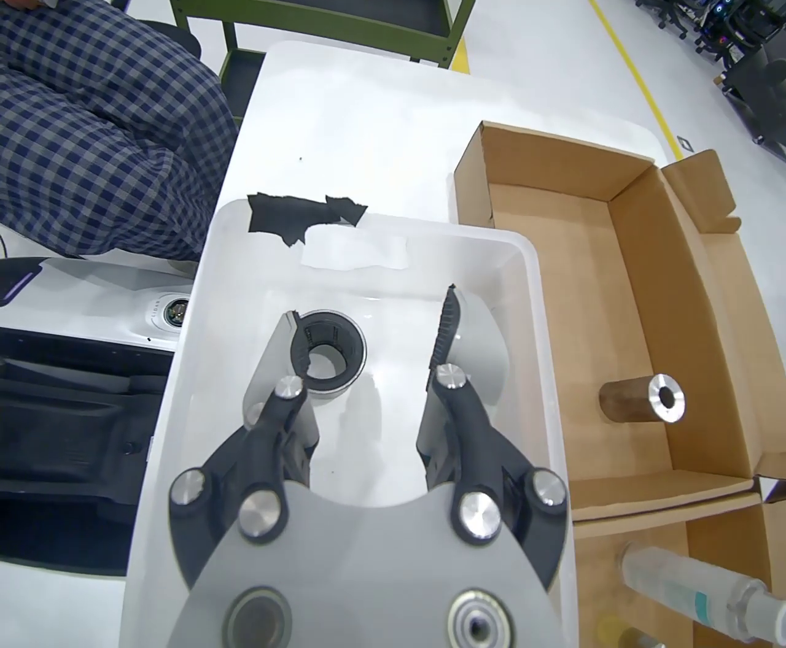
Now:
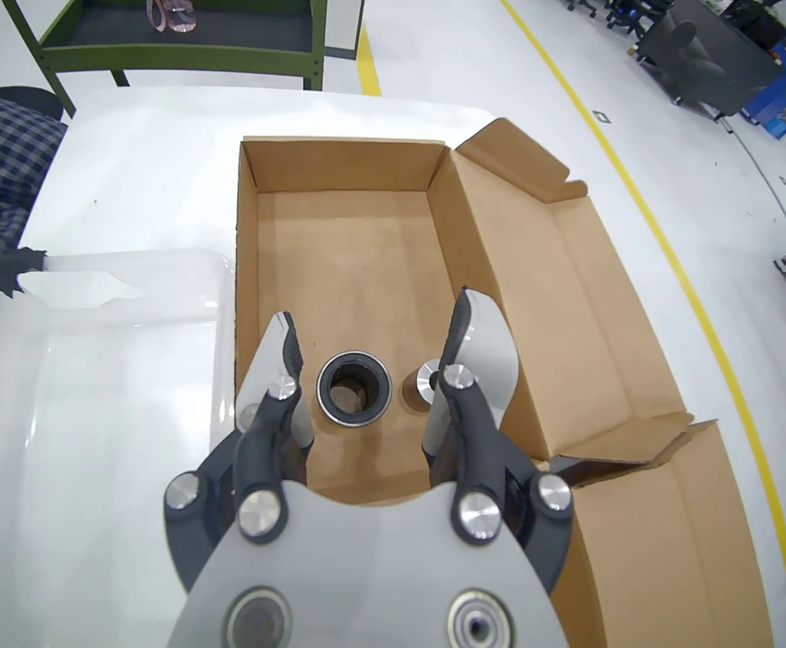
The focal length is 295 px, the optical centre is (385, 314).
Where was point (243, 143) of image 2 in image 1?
[482, 128]
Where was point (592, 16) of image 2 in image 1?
[682, 37]
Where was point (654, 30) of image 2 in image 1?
[745, 63]
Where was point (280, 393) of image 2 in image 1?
on the gripper
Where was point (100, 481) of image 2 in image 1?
[327, 446]
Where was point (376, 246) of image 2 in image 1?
[568, 250]
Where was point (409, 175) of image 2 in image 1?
[603, 185]
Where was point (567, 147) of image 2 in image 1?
hidden
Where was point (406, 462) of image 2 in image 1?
[605, 468]
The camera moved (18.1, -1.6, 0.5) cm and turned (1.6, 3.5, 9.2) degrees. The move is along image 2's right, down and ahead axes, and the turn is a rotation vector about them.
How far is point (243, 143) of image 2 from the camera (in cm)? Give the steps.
Same point in image 1: (482, 128)
Lens distortion: small
Without the rotation = (482, 128) rotated by (-1.6, -3.5, -9.2) degrees = (432, 131)
Disparity in x = 432 - 243 = 189 px
Pixels from centre = 432 - 385 = 47 px
Depth = (focal length * move right - pixels from centre * move ahead) / disparity = (295 * 18.1 - 47 * 0.5) / 189 = (5339.5 - 23.5) / 189 = 5316 / 189 = 28.1 cm
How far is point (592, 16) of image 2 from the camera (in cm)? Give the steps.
Same point in image 1: (682, 37)
Lens distortion: too large to triangulate
Depth by eye ≈ 272.5 cm
